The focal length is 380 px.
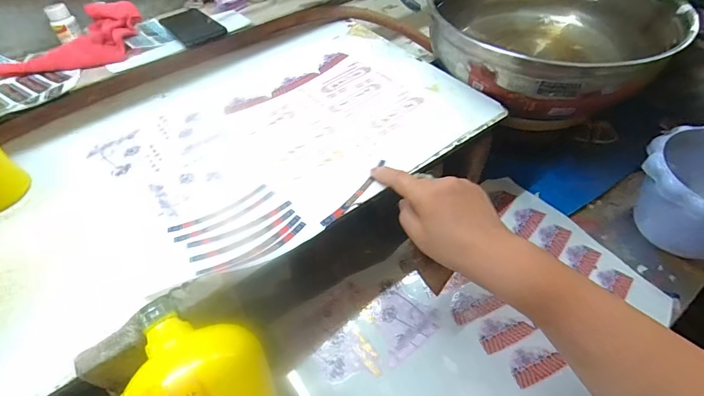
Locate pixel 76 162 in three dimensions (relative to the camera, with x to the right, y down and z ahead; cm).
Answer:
(-34.6, -4.5, 48.1)

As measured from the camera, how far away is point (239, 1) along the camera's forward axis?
29.06 inches

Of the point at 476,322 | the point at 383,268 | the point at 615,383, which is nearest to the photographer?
the point at 615,383

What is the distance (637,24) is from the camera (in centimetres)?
58.7

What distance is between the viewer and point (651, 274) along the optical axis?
0.484 metres

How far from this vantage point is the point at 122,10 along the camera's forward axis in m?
0.629

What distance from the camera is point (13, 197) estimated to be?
446 mm

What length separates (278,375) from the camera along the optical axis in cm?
41.0

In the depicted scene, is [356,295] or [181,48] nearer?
[356,295]

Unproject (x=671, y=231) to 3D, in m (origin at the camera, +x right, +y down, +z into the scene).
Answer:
(0.388, 0.041, 0.466)

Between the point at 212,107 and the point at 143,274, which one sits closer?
the point at 143,274

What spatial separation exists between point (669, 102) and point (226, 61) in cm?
72.2

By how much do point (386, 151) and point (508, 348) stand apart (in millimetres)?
259

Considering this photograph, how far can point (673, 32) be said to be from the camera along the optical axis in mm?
523

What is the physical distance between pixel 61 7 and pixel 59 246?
49.8cm

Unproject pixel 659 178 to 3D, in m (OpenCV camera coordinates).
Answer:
(0.361, -0.023, 0.450)

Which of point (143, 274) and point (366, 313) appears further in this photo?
point (366, 313)

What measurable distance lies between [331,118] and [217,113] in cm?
16.1

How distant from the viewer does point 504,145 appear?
58.2 cm

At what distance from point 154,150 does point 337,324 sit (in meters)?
0.314

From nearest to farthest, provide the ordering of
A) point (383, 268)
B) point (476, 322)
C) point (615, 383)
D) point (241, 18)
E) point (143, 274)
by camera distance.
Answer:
point (615, 383)
point (143, 274)
point (476, 322)
point (383, 268)
point (241, 18)

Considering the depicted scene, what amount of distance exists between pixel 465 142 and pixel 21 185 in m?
0.529

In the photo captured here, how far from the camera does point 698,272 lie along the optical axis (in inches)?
18.90
